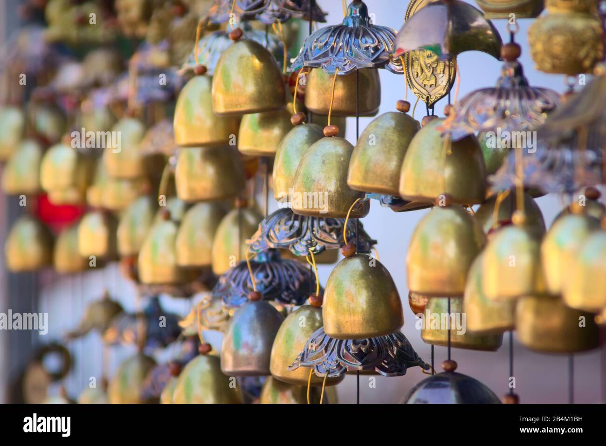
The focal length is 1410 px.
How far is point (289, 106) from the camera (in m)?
0.921
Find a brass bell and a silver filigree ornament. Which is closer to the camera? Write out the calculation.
Brass bell: at (443, 168), depth ≈ 73.1 cm
Silver filigree ornament: at (359, 355), depth ≈ 81.9 cm
Comparison: 73.1 < 81.9
Closer: brass bell
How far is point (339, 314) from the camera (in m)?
0.798
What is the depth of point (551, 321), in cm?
67.4
